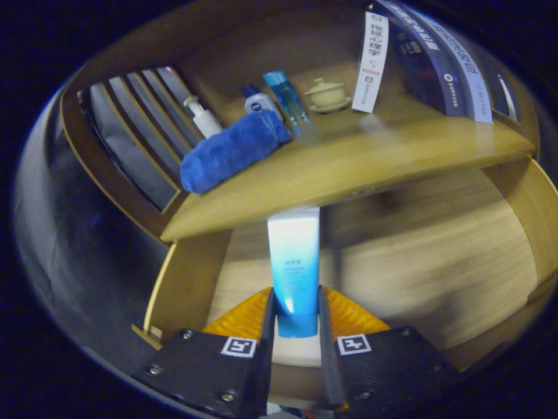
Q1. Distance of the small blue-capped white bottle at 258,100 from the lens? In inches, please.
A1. The depth is 13.1 inches.

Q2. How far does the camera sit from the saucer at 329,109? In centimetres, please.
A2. Roughly 29.8 centimetres from the viewpoint.

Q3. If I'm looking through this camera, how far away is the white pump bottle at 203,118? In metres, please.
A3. Estimated at 0.345 metres.

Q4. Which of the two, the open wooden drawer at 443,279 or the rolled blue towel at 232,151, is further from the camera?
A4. the rolled blue towel

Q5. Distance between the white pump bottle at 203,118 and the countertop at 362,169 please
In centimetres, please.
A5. My estimate is 35.6 centimetres.

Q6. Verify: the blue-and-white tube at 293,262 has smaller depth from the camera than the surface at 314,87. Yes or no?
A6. Yes

